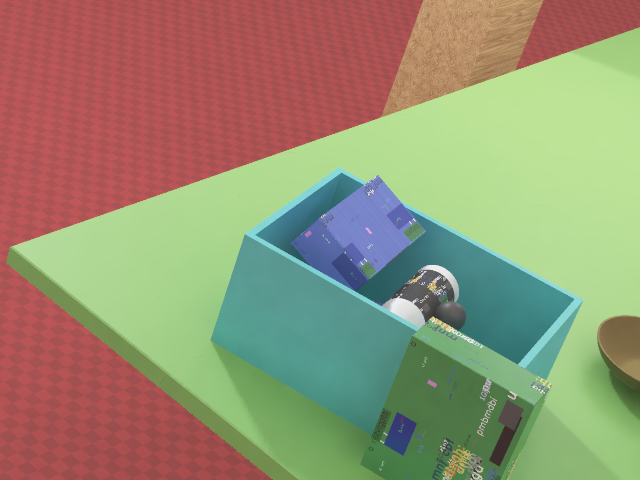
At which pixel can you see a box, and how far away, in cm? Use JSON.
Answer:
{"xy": [359, 235], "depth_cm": 211.5}

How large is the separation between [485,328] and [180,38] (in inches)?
102.16

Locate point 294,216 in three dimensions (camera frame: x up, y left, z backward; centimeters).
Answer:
(3.1, 3.3, -217.9)

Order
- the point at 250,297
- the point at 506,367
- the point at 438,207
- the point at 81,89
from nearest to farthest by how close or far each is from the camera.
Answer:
the point at 506,367
the point at 250,297
the point at 438,207
the point at 81,89

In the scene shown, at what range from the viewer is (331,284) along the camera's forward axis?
2.034 metres

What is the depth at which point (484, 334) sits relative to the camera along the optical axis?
7.400ft

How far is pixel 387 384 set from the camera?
204.9 cm

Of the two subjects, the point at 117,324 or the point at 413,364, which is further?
the point at 117,324

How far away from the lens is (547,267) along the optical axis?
2566 mm

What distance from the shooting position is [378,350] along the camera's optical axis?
2036 millimetres

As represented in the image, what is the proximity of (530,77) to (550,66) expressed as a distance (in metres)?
0.090

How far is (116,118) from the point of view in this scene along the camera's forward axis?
165.38 inches

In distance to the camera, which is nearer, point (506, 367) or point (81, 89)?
point (506, 367)

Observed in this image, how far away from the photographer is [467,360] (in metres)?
1.919

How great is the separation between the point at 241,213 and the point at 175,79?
6.844 feet

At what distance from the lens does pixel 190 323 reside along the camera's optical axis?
217.3 centimetres

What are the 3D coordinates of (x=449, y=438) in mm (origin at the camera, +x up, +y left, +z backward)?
(-234, -152, -1956)

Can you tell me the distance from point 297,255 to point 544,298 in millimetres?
343
